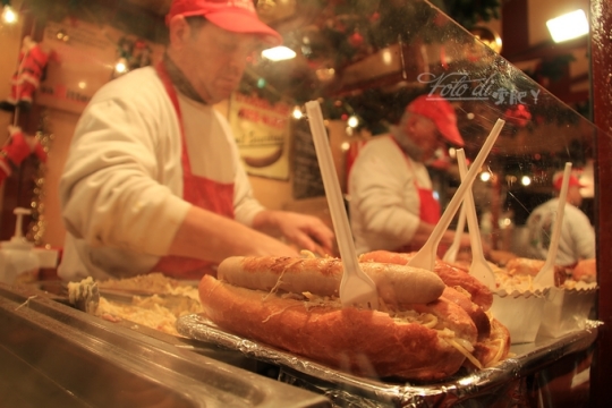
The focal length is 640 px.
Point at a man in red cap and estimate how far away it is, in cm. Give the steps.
Location: (401, 179)
Edge pixels: (374, 249), (433, 96)
Apparent size = sqrt((433 - 374)**2 + (249 - 96)**2) = 164 px
Physical size ~ 62.0 cm
Depth = focal length * physical size / apparent size = 640 * 62.0 / 164 = 242.0 cm
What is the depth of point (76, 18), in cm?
202.9
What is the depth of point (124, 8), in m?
2.126
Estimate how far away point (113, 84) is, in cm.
202.4
